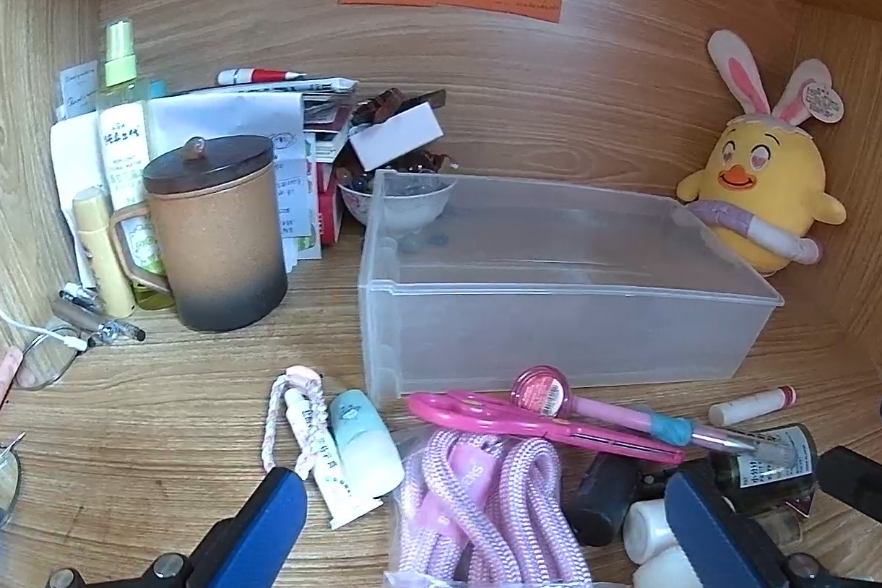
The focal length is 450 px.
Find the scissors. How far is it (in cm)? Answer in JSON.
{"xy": [477, 413], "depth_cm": 21.1}
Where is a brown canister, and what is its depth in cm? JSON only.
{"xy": [212, 204], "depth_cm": 20.0}
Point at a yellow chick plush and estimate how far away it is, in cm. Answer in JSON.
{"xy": [758, 191], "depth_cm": 37.8}
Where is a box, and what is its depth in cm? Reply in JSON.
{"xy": [460, 312], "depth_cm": 21.8}
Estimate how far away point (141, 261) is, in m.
0.23
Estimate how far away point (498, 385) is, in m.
0.27
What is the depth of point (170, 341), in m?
0.25
